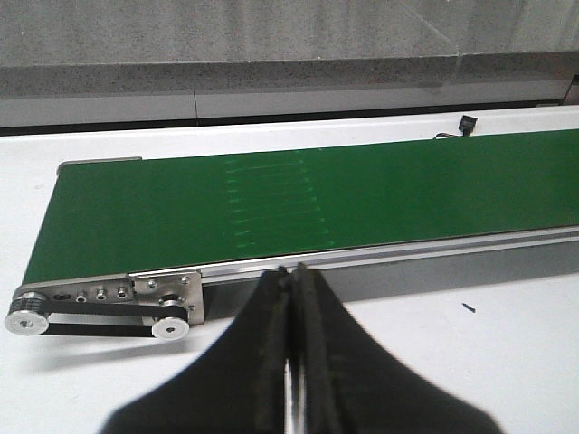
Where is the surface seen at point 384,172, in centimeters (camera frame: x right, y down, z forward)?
(9.6, -2.5, 45.0)

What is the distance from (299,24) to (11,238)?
49.2 cm

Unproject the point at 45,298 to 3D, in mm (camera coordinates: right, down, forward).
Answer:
(-175, 73, 320)

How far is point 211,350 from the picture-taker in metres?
0.07

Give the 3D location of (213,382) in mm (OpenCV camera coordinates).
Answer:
(-11, 27, 65)

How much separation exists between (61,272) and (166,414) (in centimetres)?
32.0

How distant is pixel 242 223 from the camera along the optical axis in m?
0.38

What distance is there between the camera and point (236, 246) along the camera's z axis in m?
0.36

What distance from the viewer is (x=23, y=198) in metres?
0.50

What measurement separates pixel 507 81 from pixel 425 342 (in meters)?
0.47

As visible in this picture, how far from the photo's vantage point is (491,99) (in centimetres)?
70.6

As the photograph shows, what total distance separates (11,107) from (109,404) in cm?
42.5

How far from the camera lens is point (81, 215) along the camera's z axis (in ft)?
1.26

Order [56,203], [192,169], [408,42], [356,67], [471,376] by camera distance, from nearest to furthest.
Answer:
[471,376], [56,203], [192,169], [356,67], [408,42]

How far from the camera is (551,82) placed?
701 millimetres

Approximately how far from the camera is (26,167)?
54.0 centimetres

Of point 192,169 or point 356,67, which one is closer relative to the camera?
point 192,169

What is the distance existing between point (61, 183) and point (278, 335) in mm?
395

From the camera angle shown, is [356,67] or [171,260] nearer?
[171,260]

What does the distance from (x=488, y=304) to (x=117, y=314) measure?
32.5 centimetres

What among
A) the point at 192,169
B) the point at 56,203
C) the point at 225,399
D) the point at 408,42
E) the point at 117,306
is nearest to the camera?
the point at 225,399

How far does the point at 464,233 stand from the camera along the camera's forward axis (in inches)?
15.21

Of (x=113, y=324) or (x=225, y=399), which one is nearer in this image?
(x=225, y=399)
